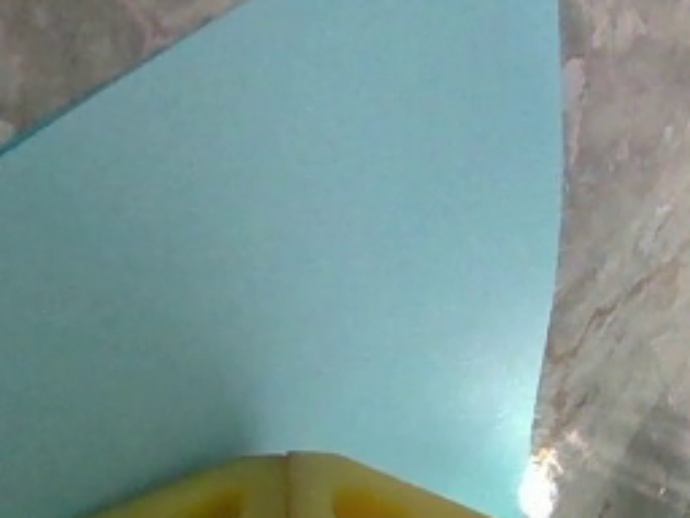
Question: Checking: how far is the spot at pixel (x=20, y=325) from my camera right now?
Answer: It's roughly 2.7 inches from the lens.

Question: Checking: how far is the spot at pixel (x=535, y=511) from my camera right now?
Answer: It's roughly 7.1 inches from the lens.

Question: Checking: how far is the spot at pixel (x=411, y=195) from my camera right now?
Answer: It's roughly 4.3 inches from the lens.

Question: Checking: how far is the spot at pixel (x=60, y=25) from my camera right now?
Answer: It's roughly 2.5 inches from the lens.

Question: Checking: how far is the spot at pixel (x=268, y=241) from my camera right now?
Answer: It's roughly 3.5 inches from the lens.

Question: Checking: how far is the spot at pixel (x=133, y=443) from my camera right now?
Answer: It's roughly 3.3 inches from the lens.

